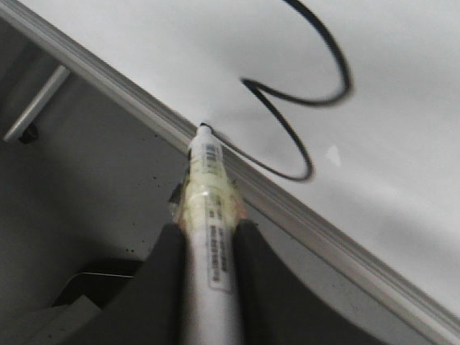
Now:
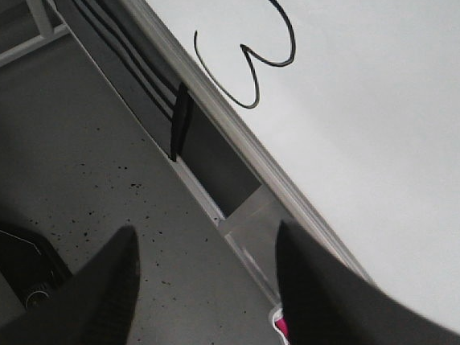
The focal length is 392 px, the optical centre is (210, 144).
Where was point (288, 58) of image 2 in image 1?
[338, 85]
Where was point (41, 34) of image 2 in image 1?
[65, 60]
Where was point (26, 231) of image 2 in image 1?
[125, 262]
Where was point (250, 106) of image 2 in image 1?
[298, 174]
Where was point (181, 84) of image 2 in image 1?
hidden
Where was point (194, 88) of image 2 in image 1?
hidden
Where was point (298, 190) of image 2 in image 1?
[440, 300]
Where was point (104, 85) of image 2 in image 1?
hidden
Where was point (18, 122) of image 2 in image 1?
[81, 156]
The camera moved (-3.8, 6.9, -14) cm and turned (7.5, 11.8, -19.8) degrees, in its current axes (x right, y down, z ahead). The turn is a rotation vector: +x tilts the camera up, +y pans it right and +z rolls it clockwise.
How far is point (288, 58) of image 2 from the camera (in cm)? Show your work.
In image 1: (338, 85)
Lens distortion: small
With the camera's turn undone = (338, 85) rotated by (-7.5, -11.8, 19.8) degrees = (257, 168)
Parallax in y = 168 − 58 = 110 px
Pixels from centre = 168 − 144 = 24 px
Depth = (focal length × move down − pixels from centre × move ahead) / parallax = (392 × 6.9 − 24 × (-14)) / 110 = (2704.8 − (-336)) / 110 = 3040.8 / 110 = 27.6 cm
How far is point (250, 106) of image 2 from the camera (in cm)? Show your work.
In image 1: (298, 174)
Lens distortion: small
With the camera's turn undone = (298, 174) rotated by (-7.5, -11.8, 19.8) degrees = (194, 239)
Parallax in y = 239 − 106 = 133 px
Pixels from centre = 239 − 144 = 95 px
Depth = (focal length × move down − pixels from centre × move ahead) / parallax = (392 × 6.9 − 95 × (-14)) / 133 = (2704.8 − (-1330)) / 133 = 4034.8 / 133 = 30.3 cm
